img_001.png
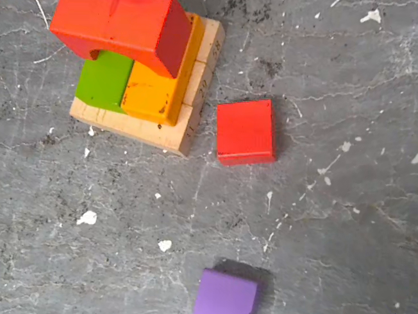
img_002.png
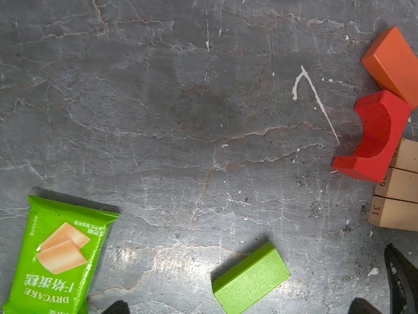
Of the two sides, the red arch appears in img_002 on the right.
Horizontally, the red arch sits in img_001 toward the left.
